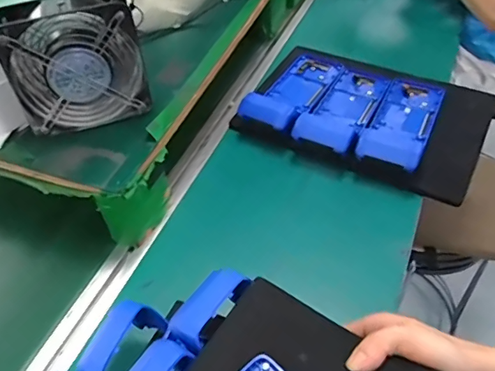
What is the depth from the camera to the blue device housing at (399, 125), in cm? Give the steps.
Opposite edges: (415, 81), (385, 162)
Physical size parallel to the image plane ≈ 12.6 cm
Size in the image = √((415 − 385)² + (162 − 81)²) = 86 px
Focal length ≈ 470 px
Depth = focal length × physical size / size in the image = 470 × 12.6 / 86 = 68.9 cm
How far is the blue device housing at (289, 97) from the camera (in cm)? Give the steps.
Opposite edges: (237, 115), (342, 68)
Physical size parallel to the image plane ≈ 18.4 cm
Size in the image = √((342 − 237)² + (115 − 68)²) = 115 px
Depth = focal length × physical size / size in the image = 470 × 18.4 / 115 = 75.2 cm
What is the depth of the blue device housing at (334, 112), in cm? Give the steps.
Opposite edges: (291, 136), (388, 81)
Physical size parallel to the image plane ≈ 16.9 cm
Size in the image = √((388 − 291)² + (136 − 81)²) = 112 px
Depth = focal length × physical size / size in the image = 470 × 16.9 / 112 = 70.9 cm
